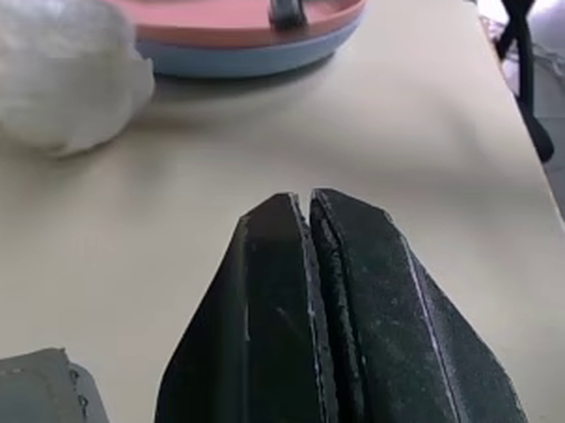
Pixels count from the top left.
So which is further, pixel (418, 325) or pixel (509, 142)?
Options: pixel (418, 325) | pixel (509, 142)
pixel (509, 142)
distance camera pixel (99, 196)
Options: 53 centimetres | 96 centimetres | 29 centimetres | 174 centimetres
29 centimetres
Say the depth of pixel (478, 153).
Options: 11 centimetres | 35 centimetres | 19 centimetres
35 centimetres
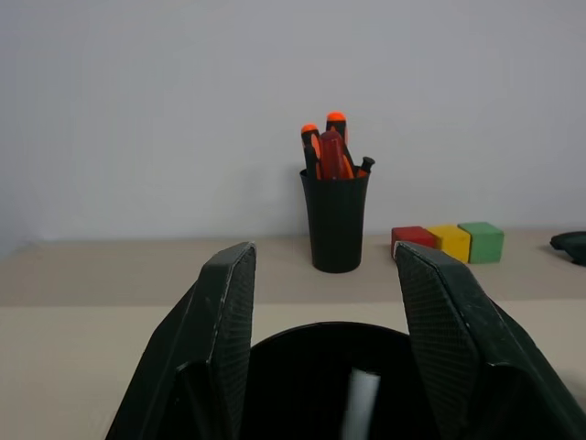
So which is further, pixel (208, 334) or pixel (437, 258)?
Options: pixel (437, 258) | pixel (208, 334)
pixel (437, 258)
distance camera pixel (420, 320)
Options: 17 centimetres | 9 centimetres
9 centimetres
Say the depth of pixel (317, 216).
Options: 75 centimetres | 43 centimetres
43 centimetres
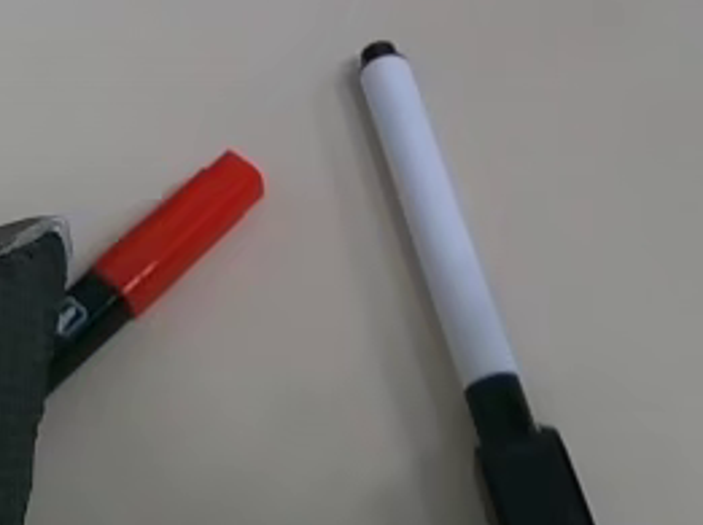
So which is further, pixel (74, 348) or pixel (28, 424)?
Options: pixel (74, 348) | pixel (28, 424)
pixel (74, 348)
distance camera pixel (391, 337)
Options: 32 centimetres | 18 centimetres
18 centimetres
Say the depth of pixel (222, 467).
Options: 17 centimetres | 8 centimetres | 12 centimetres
17 centimetres
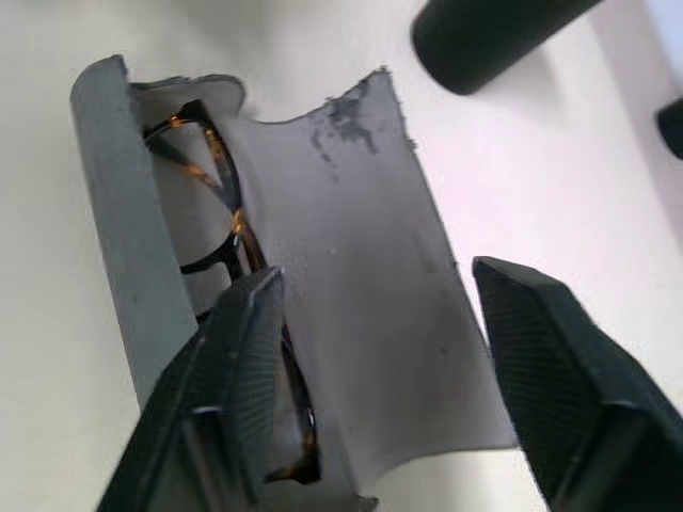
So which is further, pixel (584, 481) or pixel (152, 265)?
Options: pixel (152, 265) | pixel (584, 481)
pixel (152, 265)
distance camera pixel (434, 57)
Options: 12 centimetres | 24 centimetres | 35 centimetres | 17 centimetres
24 centimetres
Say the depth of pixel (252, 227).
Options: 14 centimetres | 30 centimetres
14 centimetres
